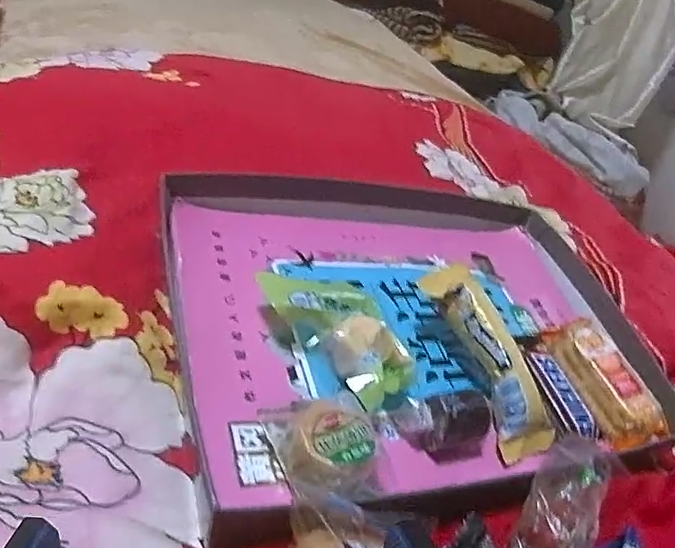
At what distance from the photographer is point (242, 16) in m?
0.99

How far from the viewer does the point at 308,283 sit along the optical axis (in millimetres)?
280

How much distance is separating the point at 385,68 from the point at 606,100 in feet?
3.54

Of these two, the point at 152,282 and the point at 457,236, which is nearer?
the point at 152,282

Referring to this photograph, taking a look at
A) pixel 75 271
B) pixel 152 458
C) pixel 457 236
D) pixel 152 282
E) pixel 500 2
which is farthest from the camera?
pixel 500 2

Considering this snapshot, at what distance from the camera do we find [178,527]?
174 mm

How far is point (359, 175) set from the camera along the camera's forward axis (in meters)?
0.46

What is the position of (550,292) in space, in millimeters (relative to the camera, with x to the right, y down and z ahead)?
(164, 7, 385)

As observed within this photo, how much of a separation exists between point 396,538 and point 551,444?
0.624 feet

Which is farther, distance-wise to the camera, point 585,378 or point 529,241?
point 529,241

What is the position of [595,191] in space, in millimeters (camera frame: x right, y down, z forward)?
(336, -120, 626)

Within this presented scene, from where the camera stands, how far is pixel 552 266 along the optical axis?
1.335ft

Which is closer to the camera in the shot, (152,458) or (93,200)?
(152,458)

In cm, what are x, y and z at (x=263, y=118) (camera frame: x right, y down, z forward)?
(-6.7, -15.5, 50.5)

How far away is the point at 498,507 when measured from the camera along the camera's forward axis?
0.21 metres

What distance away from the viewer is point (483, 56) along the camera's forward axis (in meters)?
1.69

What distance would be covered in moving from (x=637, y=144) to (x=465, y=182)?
148.1 centimetres

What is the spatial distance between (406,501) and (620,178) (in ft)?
4.97

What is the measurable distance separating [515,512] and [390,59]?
0.87 meters

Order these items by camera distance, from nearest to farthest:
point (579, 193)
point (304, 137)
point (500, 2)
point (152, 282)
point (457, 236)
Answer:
point (152, 282)
point (457, 236)
point (304, 137)
point (579, 193)
point (500, 2)

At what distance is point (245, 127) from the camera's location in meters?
0.48

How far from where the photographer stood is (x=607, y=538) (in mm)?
229

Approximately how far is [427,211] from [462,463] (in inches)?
8.41
